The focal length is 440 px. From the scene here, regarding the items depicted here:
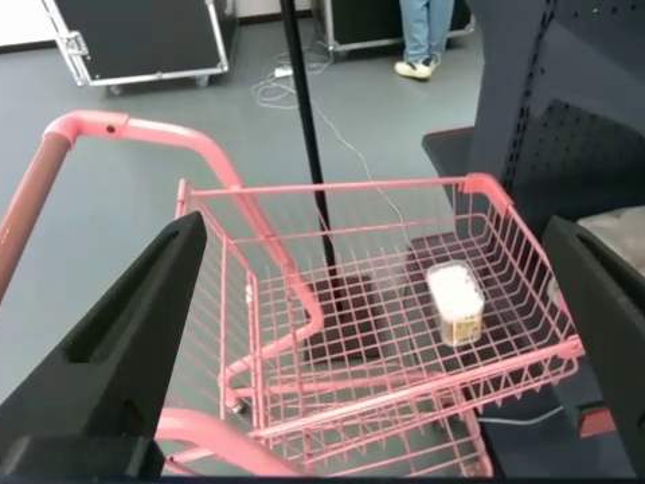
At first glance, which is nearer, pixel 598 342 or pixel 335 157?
pixel 598 342

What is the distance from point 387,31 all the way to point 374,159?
3.078 ft

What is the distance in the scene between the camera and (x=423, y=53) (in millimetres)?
2278

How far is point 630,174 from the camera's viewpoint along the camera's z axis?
69.5 cm

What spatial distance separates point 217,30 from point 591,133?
2.160 metres

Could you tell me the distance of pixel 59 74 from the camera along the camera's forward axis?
290.9 cm

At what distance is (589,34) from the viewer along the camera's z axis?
1.574 feet

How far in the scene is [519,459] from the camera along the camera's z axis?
88.0 centimetres

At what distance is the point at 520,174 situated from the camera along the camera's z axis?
2.186 ft

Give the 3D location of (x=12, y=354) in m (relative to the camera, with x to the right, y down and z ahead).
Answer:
(-1.016, 0.369, 1.467)

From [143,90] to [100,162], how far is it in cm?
68.6

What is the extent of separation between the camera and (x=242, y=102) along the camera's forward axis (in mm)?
2469

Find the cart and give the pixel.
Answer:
(117, 131)

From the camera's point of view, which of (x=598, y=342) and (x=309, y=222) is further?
(x=309, y=222)

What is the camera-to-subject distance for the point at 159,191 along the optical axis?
6.507 feet

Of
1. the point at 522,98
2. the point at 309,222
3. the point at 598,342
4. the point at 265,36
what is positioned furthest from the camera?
the point at 265,36

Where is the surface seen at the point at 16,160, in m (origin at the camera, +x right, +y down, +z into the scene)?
(-1.542, -0.411, 2.267)

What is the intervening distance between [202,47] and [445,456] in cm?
226.3
